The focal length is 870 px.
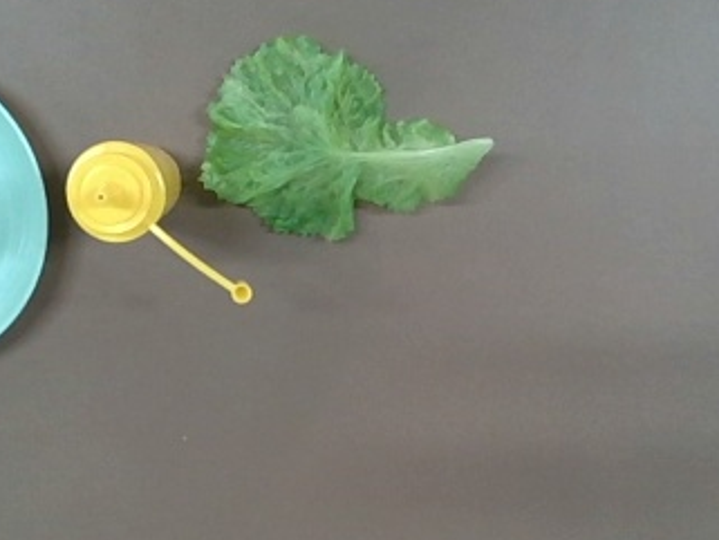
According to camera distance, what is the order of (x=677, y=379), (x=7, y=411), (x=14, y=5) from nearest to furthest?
(x=14, y=5)
(x=7, y=411)
(x=677, y=379)

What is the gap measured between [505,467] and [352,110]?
0.857 feet

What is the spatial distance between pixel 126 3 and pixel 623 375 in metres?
0.402

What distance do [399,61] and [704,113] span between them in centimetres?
19.6

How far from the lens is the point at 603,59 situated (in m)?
0.567

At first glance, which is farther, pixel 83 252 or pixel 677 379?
pixel 677 379

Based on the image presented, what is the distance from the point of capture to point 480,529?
1.986ft

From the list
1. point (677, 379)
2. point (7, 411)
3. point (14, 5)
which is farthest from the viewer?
point (677, 379)

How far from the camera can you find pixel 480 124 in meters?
0.565

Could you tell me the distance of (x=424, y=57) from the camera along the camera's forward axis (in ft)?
1.822

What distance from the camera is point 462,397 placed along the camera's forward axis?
0.590 m

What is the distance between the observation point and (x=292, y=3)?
541 millimetres

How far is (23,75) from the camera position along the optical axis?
52.8 cm

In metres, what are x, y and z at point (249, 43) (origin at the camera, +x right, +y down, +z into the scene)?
(-0.069, -0.139, 0.542)

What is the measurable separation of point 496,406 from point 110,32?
34.8cm

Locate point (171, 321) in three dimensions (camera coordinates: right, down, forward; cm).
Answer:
(-12.4, 3.4, 56.1)

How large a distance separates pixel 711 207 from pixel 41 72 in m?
0.435

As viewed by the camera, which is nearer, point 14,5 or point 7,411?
point 14,5

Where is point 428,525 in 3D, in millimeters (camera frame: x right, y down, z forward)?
(48, 178, 601)

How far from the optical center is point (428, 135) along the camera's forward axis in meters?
0.550

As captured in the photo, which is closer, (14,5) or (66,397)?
(14,5)

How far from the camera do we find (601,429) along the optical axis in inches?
23.76

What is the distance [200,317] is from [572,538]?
0.992ft
